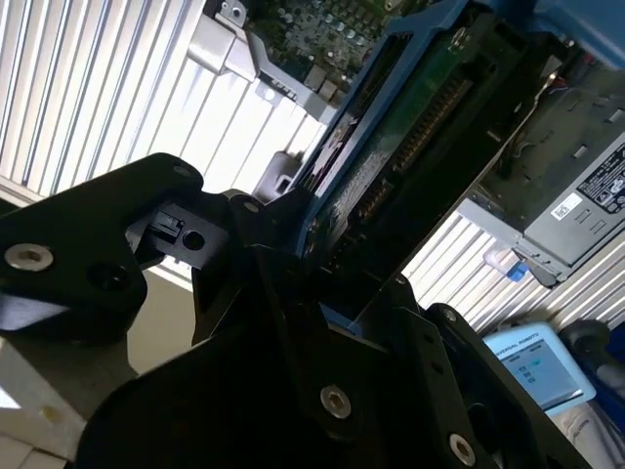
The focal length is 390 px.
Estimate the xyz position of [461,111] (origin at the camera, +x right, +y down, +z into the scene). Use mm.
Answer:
(37, -30, 96)

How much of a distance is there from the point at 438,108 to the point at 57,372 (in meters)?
0.097

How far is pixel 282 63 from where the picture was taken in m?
0.442

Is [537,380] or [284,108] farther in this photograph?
[537,380]

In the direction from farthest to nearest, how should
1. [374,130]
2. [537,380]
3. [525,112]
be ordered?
[537,380] → [374,130] → [525,112]

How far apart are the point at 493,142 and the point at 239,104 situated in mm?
436

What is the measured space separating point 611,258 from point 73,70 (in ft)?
2.595

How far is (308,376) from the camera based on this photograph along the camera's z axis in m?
0.070

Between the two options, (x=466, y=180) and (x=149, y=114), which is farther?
(x=149, y=114)

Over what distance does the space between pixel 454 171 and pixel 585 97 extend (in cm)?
39.0

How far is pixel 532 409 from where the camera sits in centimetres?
9.3

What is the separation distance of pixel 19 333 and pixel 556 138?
0.460 meters

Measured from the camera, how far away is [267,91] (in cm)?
33.2

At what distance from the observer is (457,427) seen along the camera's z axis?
2.97 inches

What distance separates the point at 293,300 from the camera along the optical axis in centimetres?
8.7

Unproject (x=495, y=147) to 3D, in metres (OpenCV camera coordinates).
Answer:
(0.047, -0.021, 0.097)

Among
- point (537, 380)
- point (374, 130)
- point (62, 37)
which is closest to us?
point (374, 130)

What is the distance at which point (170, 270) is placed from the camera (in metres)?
0.619

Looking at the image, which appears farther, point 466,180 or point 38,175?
point 38,175

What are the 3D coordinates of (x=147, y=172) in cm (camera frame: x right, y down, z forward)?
(-4.2, -1.5, 9.8)

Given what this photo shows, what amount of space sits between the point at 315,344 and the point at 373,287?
0.042 metres

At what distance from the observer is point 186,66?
0.471 meters

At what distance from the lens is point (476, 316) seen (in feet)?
2.053
